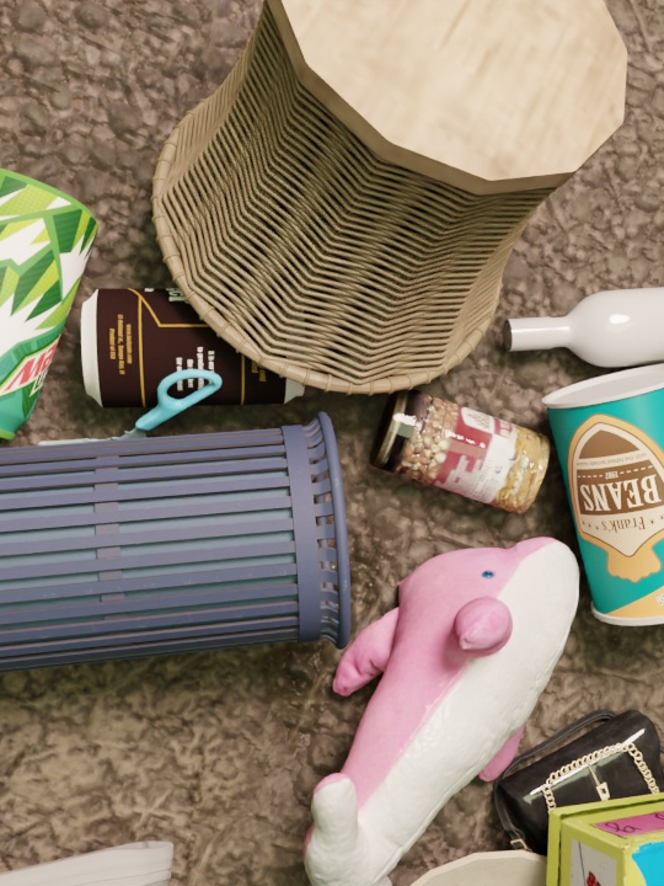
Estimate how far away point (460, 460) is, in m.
0.704
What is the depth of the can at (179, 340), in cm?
69.1
